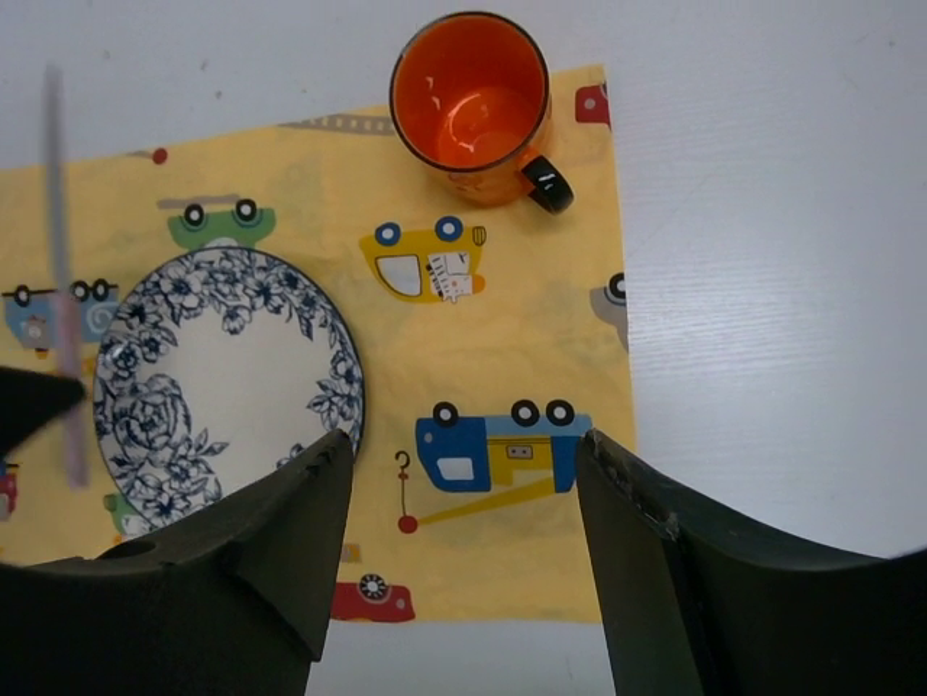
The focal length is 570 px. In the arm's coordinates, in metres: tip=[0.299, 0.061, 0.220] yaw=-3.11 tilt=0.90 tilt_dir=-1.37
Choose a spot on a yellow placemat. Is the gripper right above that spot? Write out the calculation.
Yellow placemat: at (532, 329)
Going straight down, the gripper lands at: (541, 400)
Gap right in the image ≈ -0.006 m
Gap up in the image ≈ 0.046 m
Image right, in the arm's axes = (cos(yaw), sin(yaw)) = (cos(-3.11), sin(-3.11)) = (-1.000, -0.032)
Image up, in the arm's axes = (-sin(yaw), cos(yaw)) = (0.032, -1.000)
Move = gap right · image right + gap up · image up = -0.006 · (-1.000, -0.032) + 0.046 · (0.032, -1.000) = (0.007, -0.046) m
New position = tip + move = (0.299, 0.061) + (0.007, -0.046) = (0.306, 0.015) m
Distance to move = √(0.007² + (-0.046)²) = 0.047 m
Lined up (within 0.02 m)? 0.047 ≥ 0.02, so no
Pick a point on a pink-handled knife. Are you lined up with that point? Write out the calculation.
Pink-handled knife: at (65, 312)
Going straight down, the gripper lands at: (541, 400)
Gap right in the image ≈ -0.376 m
Gap up in the image ≈ 0.071 m
Image right, in the arm's axes = (cos(yaw), sin(yaw)) = (cos(-3.11), sin(-3.11)) = (-1.000, -0.032)
Image up, in the arm's axes = (-sin(yaw), cos(yaw)) = (0.032, -1.000)
Move = gap right · image right + gap up · image up = -0.376 · (-1.000, -0.032) + 0.071 · (0.032, -1.000) = (0.378, -0.059) m
New position = tip + move = (0.299, 0.061) + (0.378, -0.059) = (0.677, 0.002) m
Distance to move = √(0.378² + (-0.059)²) = 0.383 m
Lined up (within 0.02 m)? 0.383 ≥ 0.02, so no
